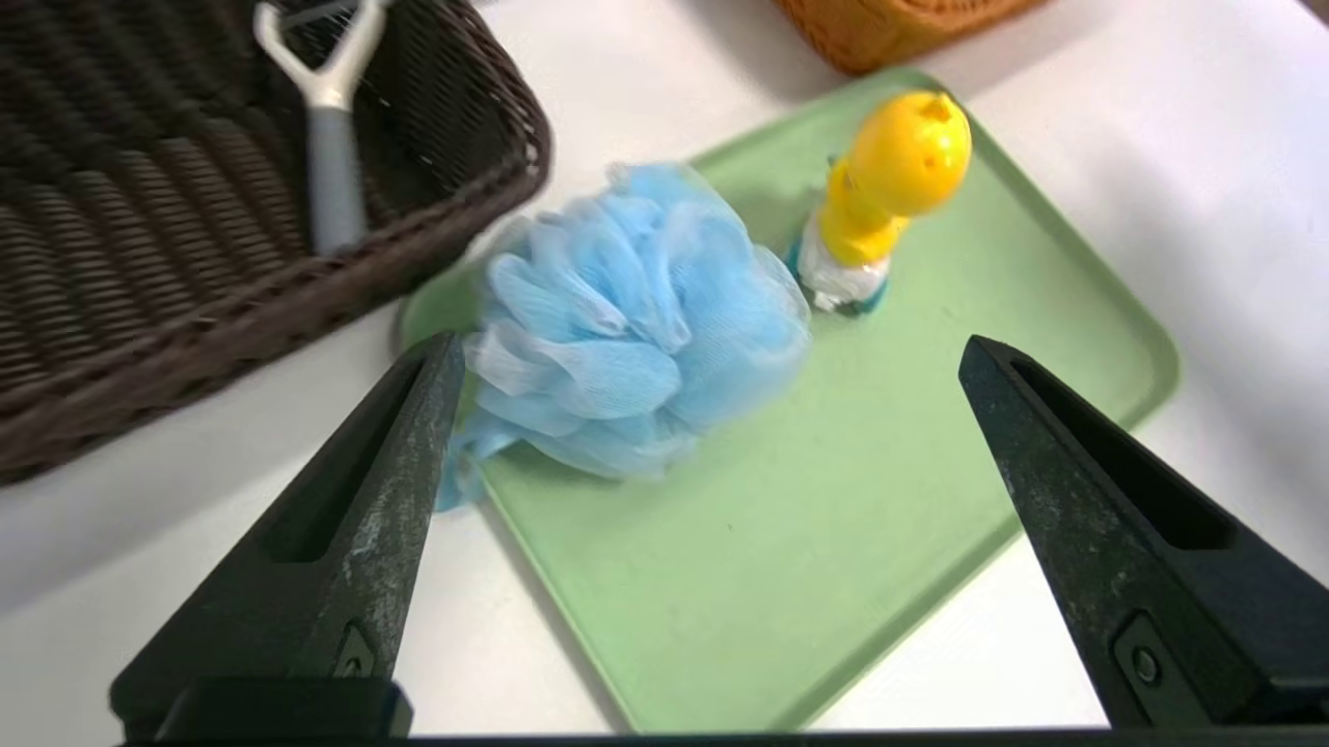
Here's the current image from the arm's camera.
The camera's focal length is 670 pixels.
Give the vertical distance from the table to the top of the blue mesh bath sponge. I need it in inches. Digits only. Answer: 4.6
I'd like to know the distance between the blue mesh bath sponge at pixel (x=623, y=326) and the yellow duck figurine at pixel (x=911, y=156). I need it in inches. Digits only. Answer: 5.9
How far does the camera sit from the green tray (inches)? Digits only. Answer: 12.2
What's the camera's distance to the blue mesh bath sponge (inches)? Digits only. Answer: 9.1
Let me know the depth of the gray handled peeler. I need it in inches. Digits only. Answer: 11.7
